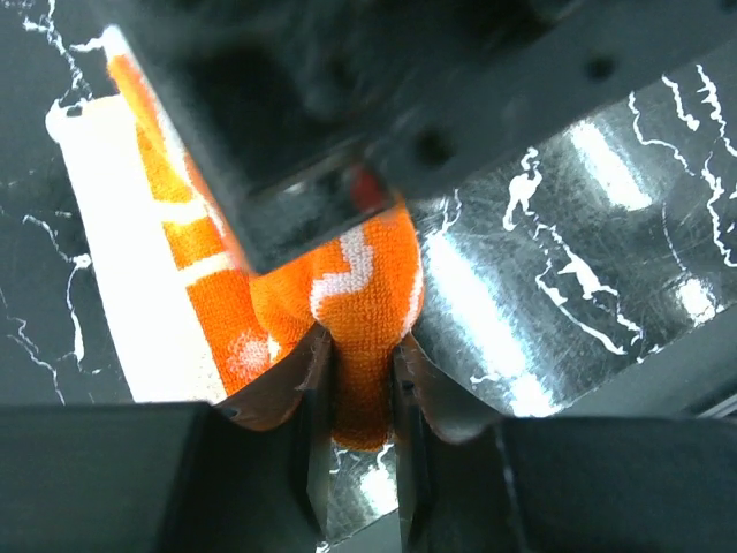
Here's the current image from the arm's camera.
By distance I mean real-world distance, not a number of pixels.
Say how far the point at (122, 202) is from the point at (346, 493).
5.4 inches
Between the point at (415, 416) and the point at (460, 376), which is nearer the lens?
The point at (415, 416)
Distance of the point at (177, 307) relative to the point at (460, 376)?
4.2 inches
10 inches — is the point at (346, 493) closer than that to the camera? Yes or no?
Yes
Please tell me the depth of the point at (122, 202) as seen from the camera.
6.2 inches
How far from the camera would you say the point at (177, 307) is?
6.3 inches
